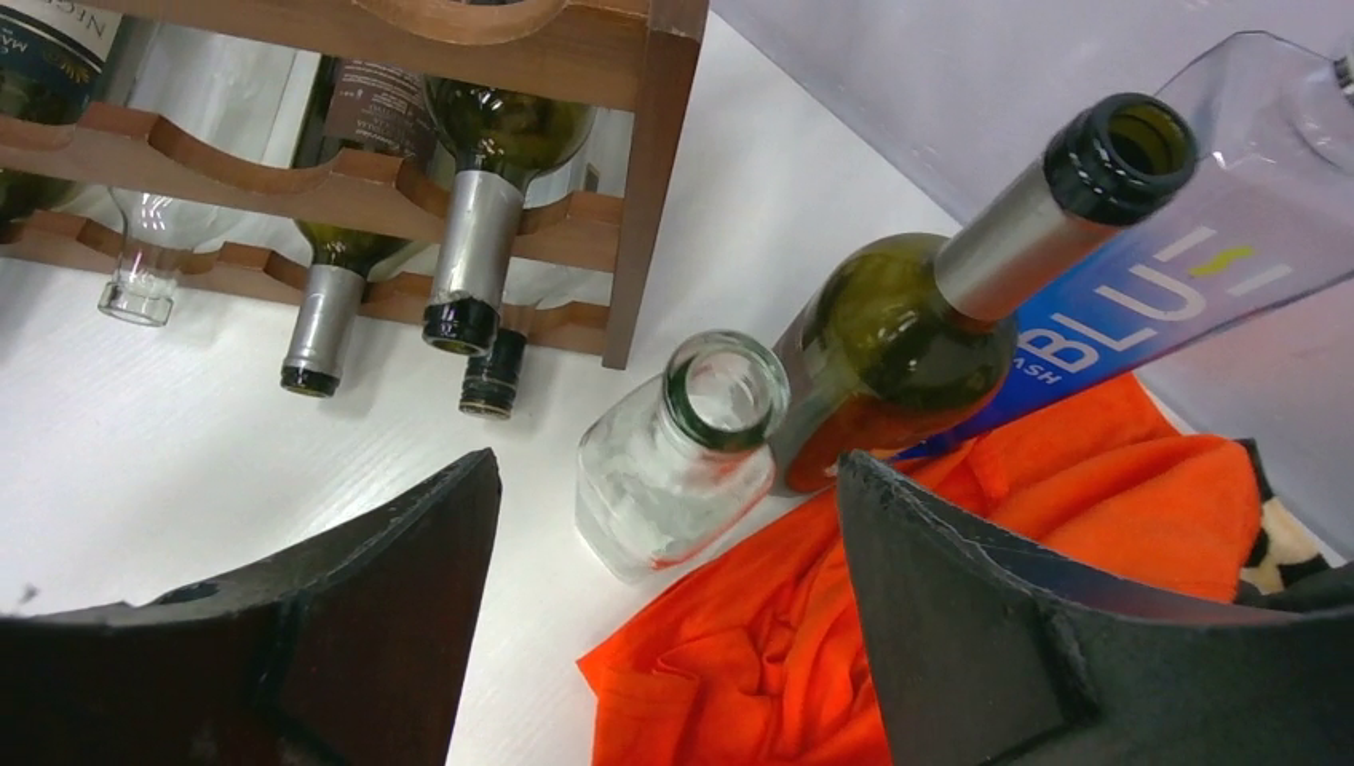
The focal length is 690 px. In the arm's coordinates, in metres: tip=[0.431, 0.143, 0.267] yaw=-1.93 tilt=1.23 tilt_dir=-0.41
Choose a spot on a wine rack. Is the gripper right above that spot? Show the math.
Wine rack: pixel (594, 51)
Spot straight below the gripper: (633, 511)
Offset right in the image ≈ -0.020 m
Offset up in the image ≈ 0.118 m
Image right, in the arm's axes = (cos(yaw), sin(yaw)) = (cos(-1.93), sin(-1.93)) = (-0.352, -0.936)
Image up, in the arm's axes = (-sin(yaw), cos(yaw)) = (0.936, -0.352)
Move = offset right · image right + offset up · image up = -0.020 · (-0.352, -0.936) + 0.118 · (0.936, -0.352) = (0.117, -0.023) m
Goal = tip + move = (0.431, 0.143) + (0.117, -0.023) = (0.548, 0.120) m
Length of the move = √(0.117² + (-0.023)²) = 0.119 m
Lined up (within 0.02 m)? 0.119 ≥ 0.02, so no
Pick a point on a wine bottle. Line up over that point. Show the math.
Wine bottle: pixel (510, 134)
Spot straight below the gripper: (633, 511)
Offset right in the image ≈ -0.051 m
Offset up in the image ≈ 0.152 m
Image right, in the arm's axes = (cos(yaw), sin(yaw)) = (cos(-1.93), sin(-1.93)) = (-0.352, -0.936)
Image up, in the arm's axes = (-sin(yaw), cos(yaw)) = (0.936, -0.352)
Move = offset right · image right + offset up · image up = -0.051 · (-0.352, -0.936) + 0.152 · (0.936, -0.352) = (0.160, -0.006) m
Goal = tip + move = (0.431, 0.143) + (0.160, -0.006) = (0.591, 0.137) m
Length of the move = √(0.160² + (-0.006)²) = 0.160 m
Lined up already (within 0.02 m)? 0.160 ≥ 0.02, so no
